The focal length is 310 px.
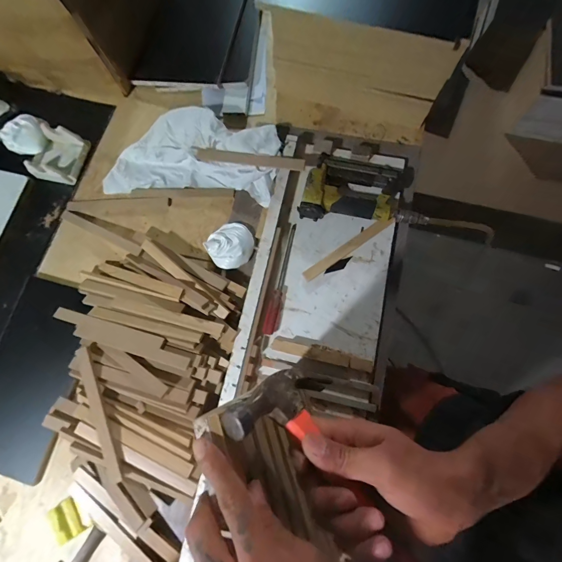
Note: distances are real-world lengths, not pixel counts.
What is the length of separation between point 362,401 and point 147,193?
63.2 centimetres

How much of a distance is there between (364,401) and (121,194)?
0.678 m

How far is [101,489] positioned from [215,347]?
0.997ft

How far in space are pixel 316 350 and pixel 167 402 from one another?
0.900 ft

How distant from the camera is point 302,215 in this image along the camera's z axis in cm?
61.5

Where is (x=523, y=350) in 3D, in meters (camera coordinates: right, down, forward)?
(0.984, 0.285, 1.252)

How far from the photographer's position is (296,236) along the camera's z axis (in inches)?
24.64

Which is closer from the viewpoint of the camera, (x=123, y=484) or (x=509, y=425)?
(x=509, y=425)

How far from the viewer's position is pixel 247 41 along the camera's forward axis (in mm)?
769

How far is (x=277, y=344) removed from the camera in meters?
0.577

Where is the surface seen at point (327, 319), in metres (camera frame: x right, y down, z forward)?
(0.090, 0.074, 0.588)

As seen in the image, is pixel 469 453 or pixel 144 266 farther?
pixel 144 266

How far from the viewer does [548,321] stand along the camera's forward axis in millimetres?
1205

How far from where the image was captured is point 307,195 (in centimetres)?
60.2

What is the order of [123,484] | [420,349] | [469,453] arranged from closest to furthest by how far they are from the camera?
[469,453]
[123,484]
[420,349]

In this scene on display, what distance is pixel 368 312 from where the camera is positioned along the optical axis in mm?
586

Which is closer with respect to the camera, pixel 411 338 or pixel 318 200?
pixel 318 200

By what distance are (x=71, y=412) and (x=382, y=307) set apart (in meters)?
0.601

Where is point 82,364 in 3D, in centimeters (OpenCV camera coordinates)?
(-36.4, 15.2, 56.3)

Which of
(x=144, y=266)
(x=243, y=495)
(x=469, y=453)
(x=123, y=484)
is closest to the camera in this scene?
(x=243, y=495)

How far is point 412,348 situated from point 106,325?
1.188 m

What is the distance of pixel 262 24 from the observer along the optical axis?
74.7 cm

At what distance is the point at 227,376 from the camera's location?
0.548 metres
